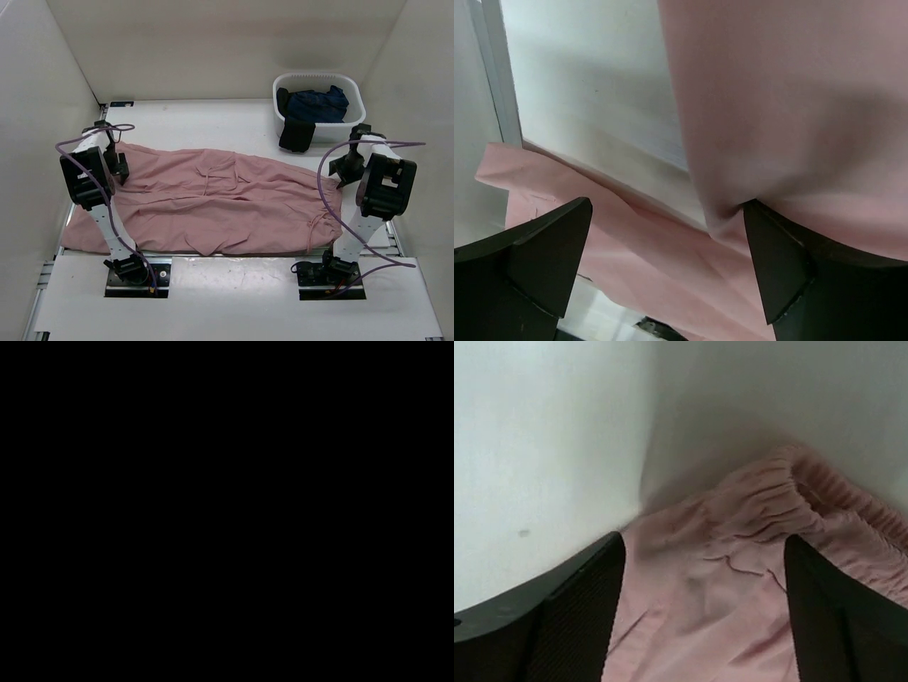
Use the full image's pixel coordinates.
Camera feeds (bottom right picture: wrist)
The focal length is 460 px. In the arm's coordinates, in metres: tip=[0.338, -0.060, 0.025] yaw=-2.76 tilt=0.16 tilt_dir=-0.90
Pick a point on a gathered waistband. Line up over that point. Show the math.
Gathered waistband: pixel (860, 515)
Spot straight below the gripper: (703, 535)
Error right in the image ≈ 0.053 m
Error up in the image ≈ 0.006 m
Image right, in the arm's axes = (cos(yaw), sin(yaw)) = (cos(-2.76), sin(-2.76)) = (-0.928, -0.372)
Image up, in the arm's axes = (-sin(yaw), cos(yaw)) = (0.372, -0.928)
Move = error right × image right + error up × image up = 0.053 × (-0.928, -0.372) + 0.006 × (0.372, -0.928) = (-0.047, -0.025) m
Goal = tip + move = (0.338, -0.060) + (-0.047, -0.025) = (0.291, -0.085) m
Distance to move = √((-0.047)² + (-0.025)²) = 0.053 m
Already lined up (within 0.02 m)? 0.053 ≥ 0.02, so no
